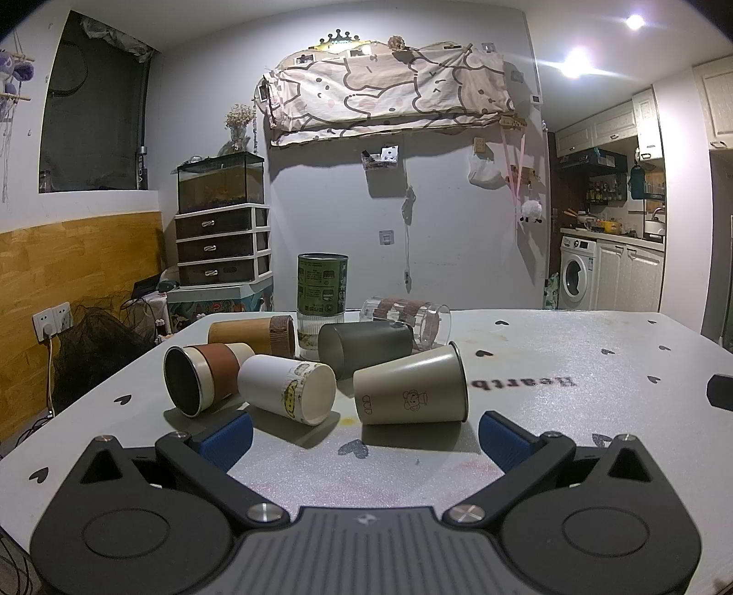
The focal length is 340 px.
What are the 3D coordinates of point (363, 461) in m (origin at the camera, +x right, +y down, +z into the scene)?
(-0.002, 0.113, 0.293)

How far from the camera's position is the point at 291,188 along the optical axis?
1.244 meters

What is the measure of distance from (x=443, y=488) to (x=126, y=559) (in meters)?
0.252

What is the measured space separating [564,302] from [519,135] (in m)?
2.270

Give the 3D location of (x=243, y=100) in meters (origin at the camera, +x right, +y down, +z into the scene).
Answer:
(-0.509, -0.985, 1.126)

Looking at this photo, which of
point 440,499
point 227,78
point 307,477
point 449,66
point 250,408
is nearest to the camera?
point 440,499

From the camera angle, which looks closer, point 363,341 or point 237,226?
point 363,341

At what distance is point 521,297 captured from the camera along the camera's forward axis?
1.294 meters

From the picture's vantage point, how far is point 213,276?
115.9 cm

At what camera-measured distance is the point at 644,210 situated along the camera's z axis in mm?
2005

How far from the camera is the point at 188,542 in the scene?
0.157ft

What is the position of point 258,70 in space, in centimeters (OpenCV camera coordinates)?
(-45.1, -111.9, 107.8)

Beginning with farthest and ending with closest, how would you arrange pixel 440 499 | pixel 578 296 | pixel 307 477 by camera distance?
pixel 578 296, pixel 307 477, pixel 440 499

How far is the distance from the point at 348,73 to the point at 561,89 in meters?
1.733

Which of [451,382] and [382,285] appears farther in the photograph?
[382,285]

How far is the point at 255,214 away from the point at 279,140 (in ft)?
1.078

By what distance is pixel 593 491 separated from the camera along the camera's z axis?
0.195 ft

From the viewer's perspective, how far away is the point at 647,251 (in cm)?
163.1

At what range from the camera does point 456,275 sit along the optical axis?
129.8 centimetres

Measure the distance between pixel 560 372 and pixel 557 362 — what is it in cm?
3.6

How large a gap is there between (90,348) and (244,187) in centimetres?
74.4

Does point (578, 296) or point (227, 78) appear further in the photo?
point (578, 296)

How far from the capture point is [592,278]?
238.9cm
